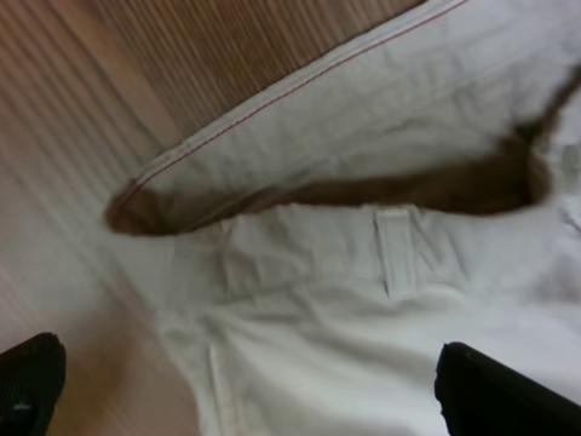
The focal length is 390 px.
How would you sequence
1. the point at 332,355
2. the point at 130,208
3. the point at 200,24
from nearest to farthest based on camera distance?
the point at 200,24 → the point at 130,208 → the point at 332,355

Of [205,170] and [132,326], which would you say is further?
[132,326]

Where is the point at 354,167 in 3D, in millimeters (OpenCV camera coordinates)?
(29, -23, 187)

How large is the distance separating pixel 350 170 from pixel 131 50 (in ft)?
0.372

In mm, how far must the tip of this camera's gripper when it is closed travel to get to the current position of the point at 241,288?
108

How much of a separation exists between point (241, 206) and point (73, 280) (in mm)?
99

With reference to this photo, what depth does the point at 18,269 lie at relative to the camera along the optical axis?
0.641 feet

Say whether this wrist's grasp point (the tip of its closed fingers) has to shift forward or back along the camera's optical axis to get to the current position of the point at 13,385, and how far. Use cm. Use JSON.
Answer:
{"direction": "back", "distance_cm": 2.3}

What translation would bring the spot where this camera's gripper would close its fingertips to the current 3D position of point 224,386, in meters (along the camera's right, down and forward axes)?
(-0.027, 0.060, 0.121)

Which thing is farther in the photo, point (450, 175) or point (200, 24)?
point (450, 175)

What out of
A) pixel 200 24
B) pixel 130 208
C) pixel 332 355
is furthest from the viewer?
pixel 332 355

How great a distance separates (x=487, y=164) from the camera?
0.620 ft

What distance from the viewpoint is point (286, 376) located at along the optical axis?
214 mm

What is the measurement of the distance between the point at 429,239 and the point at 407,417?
0.344 feet

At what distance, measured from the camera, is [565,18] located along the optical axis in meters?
0.174

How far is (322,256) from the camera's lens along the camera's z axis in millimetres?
198

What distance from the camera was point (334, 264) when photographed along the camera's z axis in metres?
0.200

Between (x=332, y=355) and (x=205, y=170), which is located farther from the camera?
(x=332, y=355)

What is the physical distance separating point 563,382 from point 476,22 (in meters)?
0.189

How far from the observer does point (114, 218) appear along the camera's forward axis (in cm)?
19.0

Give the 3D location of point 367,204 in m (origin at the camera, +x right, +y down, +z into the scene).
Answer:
(0.036, -0.007, 0.192)

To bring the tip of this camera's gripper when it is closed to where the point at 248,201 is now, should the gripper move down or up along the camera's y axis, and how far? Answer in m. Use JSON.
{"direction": "up", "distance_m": 0.042}

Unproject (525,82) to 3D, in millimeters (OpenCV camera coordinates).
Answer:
(102, -59, 180)

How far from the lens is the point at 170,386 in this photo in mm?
217

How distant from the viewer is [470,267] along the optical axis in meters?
0.202

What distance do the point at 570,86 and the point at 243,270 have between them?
6.62 inches

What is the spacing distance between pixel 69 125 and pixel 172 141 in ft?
0.163
